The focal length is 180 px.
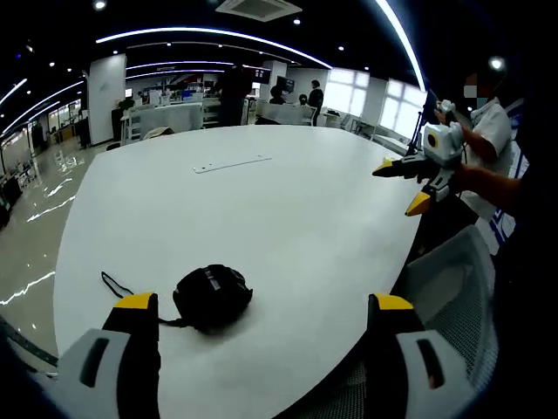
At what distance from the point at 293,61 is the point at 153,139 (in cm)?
684.5

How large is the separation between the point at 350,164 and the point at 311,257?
67.8 centimetres

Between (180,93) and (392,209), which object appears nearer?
(392,209)

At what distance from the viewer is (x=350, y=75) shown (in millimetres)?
4460

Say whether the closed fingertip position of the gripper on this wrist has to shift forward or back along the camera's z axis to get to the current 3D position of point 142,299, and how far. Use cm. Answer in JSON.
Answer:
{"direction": "back", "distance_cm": 4.2}

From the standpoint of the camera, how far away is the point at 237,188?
0.49 metres

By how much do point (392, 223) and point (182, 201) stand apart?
1.908ft

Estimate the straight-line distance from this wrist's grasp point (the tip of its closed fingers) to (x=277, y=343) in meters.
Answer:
0.14

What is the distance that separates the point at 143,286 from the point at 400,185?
103.8 cm

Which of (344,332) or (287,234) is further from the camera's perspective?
(287,234)

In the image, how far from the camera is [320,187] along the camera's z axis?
0.57 meters

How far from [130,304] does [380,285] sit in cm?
36.6

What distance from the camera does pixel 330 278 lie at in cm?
29.6

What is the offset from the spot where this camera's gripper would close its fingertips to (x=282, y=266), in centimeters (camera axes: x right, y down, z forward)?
(1.6, 3.1, 18.9)

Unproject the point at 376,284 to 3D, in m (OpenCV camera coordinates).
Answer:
(0.198, 0.132, 0.288)

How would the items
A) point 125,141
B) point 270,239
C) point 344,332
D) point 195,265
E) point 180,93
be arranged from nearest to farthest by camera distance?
point 344,332 < point 195,265 < point 270,239 < point 125,141 < point 180,93

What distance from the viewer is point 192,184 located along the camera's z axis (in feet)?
1.57

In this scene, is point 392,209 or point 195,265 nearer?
point 195,265

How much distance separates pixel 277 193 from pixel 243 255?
9.10 inches

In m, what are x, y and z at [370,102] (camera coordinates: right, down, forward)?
(3.110, -3.473, 4.409)

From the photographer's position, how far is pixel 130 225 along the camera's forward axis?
31.7 cm

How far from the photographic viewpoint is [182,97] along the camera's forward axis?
3.98 meters

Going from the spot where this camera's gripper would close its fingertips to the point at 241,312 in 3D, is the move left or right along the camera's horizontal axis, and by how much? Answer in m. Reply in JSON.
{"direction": "left", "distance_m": 0.044}

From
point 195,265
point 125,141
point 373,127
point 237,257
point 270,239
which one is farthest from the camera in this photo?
point 373,127

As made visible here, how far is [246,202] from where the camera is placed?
44.4 cm

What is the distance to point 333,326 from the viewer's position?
8.74 inches

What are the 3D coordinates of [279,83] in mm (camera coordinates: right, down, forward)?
(220, -3273, 3821)
